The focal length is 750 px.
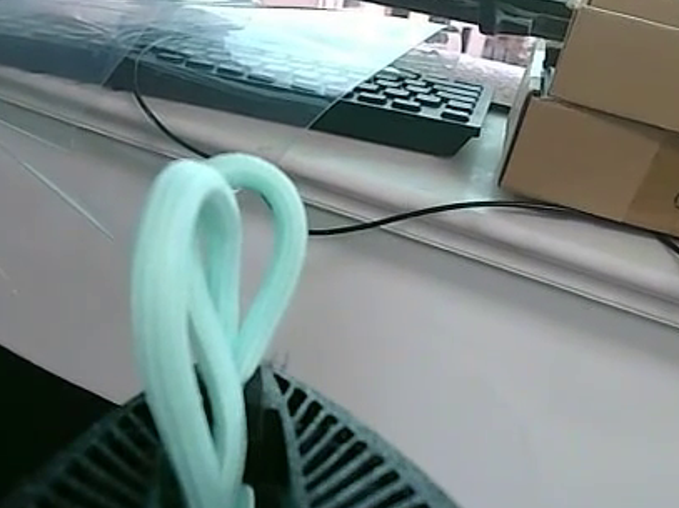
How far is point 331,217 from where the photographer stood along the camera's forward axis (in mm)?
445

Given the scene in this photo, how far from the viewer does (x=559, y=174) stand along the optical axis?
1.276 feet

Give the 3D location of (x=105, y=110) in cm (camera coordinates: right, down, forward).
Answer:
(-15.1, -9.3, 48.0)

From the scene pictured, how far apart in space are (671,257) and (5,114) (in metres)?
0.46

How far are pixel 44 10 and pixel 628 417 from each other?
45.1cm

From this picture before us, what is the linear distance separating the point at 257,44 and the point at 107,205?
16.9 cm

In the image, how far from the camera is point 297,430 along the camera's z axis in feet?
0.37

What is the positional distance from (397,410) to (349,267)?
105 mm

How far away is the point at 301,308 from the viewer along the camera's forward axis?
51.0 cm

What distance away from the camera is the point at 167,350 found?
104 mm

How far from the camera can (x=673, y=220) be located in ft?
1.27

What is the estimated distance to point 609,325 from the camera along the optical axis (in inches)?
16.28

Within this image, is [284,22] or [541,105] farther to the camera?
[284,22]

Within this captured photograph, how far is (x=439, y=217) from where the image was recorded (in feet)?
1.35

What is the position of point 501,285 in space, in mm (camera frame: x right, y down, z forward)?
(91, 18, 432)

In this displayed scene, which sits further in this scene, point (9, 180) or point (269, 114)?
point (9, 180)

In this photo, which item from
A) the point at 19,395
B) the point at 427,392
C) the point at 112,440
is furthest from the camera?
the point at 19,395

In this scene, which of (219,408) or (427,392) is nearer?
(219,408)

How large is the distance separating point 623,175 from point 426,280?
12.6cm

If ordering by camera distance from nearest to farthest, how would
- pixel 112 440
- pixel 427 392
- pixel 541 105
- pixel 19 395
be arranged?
pixel 112 440 → pixel 541 105 → pixel 427 392 → pixel 19 395

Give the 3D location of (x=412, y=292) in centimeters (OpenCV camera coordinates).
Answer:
(4.5, 2.4, 46.3)

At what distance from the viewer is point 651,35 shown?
1.144 feet

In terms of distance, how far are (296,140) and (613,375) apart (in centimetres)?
22.1
